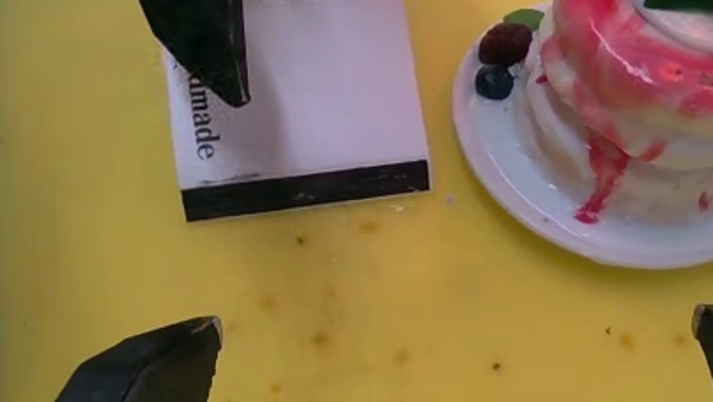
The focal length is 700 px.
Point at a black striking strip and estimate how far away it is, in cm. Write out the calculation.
Location: (370, 183)
Endpoints: (185, 206), (429, 173)
Apparent span = sqrt((429 - 185)^2 + (206 - 173)^2) = 246 px
Physical span ≈ 8.2 cm
Depth = focal length * physical span / apparent span = 700 * 8.2 / 246 = 23.3 cm
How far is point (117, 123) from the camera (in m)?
0.24
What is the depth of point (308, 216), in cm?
23.2
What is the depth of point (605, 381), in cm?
21.5
